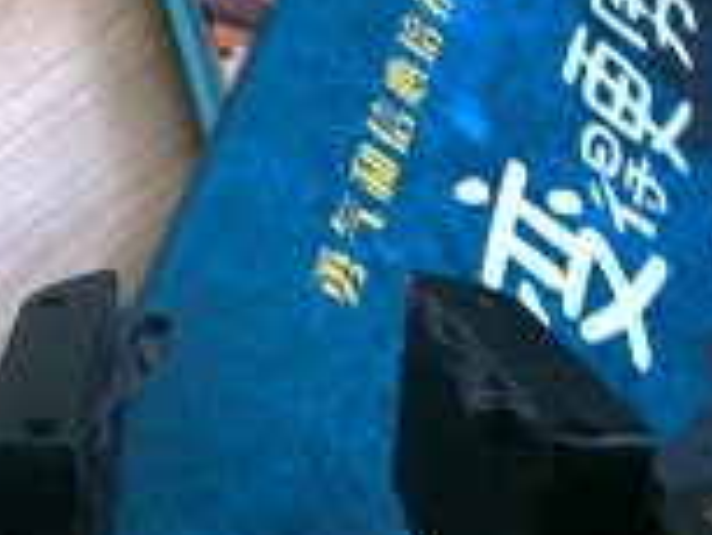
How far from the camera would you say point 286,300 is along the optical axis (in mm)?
128

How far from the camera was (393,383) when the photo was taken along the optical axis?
133mm

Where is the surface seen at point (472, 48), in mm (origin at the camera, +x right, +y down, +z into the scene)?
(17, -34, 168)

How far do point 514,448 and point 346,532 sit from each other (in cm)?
4.6

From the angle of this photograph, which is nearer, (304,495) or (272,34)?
(304,495)

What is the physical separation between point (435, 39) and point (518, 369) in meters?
0.089

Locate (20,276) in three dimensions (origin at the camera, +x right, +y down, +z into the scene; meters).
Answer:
(-0.048, 0.001, 0.138)

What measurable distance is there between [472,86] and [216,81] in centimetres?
4.1

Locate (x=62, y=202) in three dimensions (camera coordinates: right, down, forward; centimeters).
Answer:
(-4.4, -1.0, 14.6)

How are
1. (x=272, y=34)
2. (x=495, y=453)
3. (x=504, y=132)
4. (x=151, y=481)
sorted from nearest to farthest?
(x=495, y=453) < (x=151, y=481) < (x=272, y=34) < (x=504, y=132)

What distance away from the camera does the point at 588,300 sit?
0.163 m

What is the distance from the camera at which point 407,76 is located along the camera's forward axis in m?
0.157

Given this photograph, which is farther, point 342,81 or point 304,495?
point 342,81

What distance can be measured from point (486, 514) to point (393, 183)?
7.0 cm

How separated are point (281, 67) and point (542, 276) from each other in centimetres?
5.0

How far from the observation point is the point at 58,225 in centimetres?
14.5

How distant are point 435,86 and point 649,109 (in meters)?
0.050

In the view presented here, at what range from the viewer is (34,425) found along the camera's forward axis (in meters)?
0.071

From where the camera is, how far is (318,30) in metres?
0.150

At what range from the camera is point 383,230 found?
0.143 metres

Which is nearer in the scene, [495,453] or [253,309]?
[495,453]

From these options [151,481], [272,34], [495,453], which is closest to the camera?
[495,453]

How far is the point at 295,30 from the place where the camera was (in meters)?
0.147
